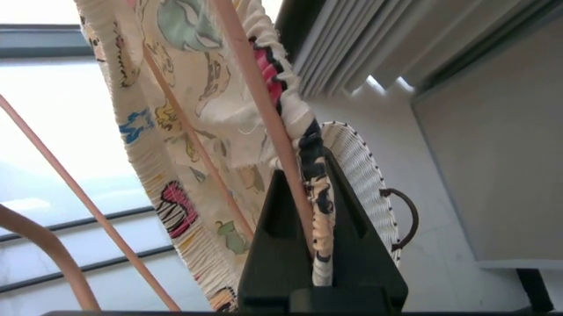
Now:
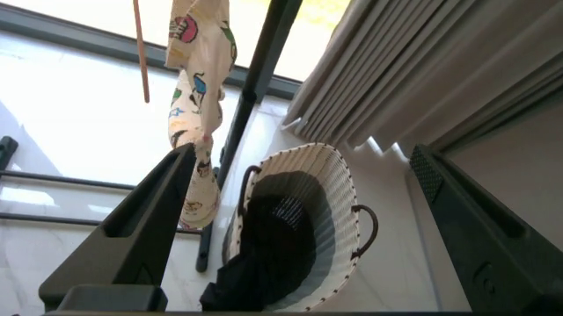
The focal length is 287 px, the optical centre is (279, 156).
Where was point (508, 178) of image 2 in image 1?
[529, 94]
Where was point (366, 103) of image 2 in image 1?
[362, 44]
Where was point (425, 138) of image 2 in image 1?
[430, 63]
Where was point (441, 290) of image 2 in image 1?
[463, 216]
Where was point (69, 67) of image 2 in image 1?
out of view
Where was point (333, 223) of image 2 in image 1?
[359, 203]
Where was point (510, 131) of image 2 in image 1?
[531, 38]
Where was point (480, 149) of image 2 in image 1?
[495, 65]
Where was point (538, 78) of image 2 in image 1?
out of view
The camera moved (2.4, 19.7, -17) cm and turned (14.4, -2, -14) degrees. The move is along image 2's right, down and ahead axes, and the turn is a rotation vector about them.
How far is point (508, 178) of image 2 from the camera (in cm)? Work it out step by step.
Same point in image 1: (529, 94)
Lens distortion: small
Corrected for the turn = (529, 94) rotated by (-14.4, 2, 14) degrees = (547, 231)
Shift in y = 231 - 178 = 53 px
Pixels from centre = 231 - 156 = 75 px
Depth = (focal length × move down - pixels from centre × move ahead) / shift = (287 × 19.7 - 75 × (-17)) / 53 = (5653.9 - (-1275)) / 53 = 6928.9 / 53 = 130.7 cm
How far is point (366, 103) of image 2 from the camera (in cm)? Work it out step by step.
Same point in image 1: (362, 44)
Lens distortion: small
Corrected for the turn = (362, 44) rotated by (-14.4, 2, 14) degrees = (383, 143)
Shift in y = 143 - 103 = 40 px
Pixels from centre = 143 - 156 = -13 px
Depth = (focal length × move down - pixels from centre × move ahead) / shift = (287 × 19.7 - (-13) × (-17)) / 40 = (5653.9 - 221) / 40 = 5432.9 / 40 = 135.8 cm
